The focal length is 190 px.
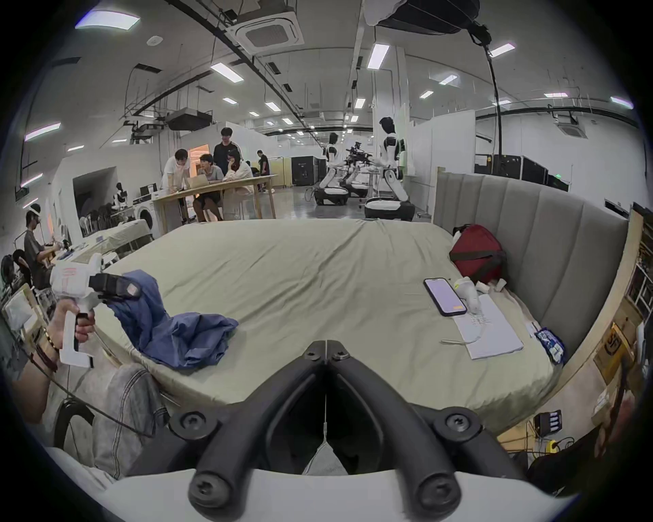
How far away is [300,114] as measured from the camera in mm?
6684

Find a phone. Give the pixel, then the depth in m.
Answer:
(444, 295), 0.470 m

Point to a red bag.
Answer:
[476,253]

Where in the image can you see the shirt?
[176, 325]

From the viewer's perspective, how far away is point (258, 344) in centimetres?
35.6

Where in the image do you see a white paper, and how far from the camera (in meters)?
[490,327], 0.337 meters

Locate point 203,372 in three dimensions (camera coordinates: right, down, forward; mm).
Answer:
(-236, 214, 280)

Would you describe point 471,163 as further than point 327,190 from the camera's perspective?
No

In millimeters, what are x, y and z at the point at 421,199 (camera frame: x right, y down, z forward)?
(1804, -1177, 3267)

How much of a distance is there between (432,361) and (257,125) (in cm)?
926.7

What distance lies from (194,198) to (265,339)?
3.133 metres

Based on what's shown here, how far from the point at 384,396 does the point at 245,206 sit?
3.085 meters

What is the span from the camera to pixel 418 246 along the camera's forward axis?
79.0 cm

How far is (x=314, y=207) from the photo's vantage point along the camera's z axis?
3.921 meters

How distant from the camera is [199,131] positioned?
204.22 inches

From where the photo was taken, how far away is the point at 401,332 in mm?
379

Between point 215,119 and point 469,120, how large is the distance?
8168mm

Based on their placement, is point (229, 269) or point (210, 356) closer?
point (210, 356)

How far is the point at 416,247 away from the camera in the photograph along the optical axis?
776mm

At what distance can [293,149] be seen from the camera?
710.1 cm

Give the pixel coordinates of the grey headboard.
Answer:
(538,253)

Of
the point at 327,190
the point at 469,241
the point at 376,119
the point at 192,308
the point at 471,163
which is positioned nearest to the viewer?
the point at 192,308
